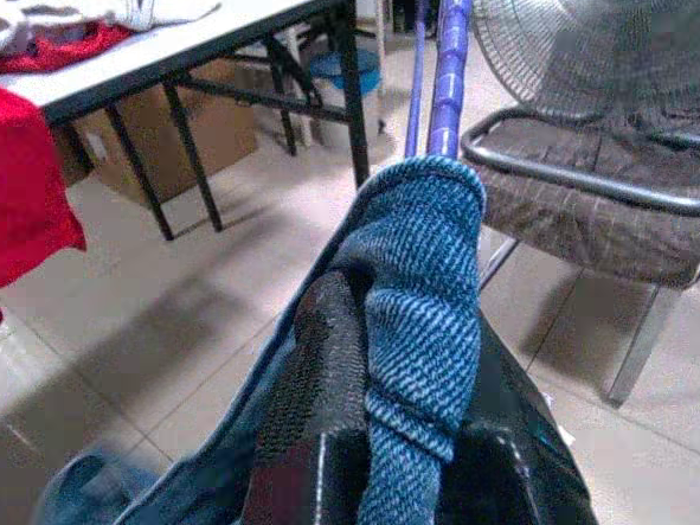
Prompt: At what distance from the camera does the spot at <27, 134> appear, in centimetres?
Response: That's 42.5 centimetres.

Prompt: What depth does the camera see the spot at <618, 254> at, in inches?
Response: It's 28.9 inches away.

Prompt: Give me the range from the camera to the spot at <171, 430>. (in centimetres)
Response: 94.5 centimetres or so.

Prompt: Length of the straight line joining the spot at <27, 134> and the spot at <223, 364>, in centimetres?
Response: Just about 71.6 centimetres.

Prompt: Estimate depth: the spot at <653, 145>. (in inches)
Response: The camera is 33.3 inches from the spot at <653, 145>.

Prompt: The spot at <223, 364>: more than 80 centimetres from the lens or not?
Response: yes

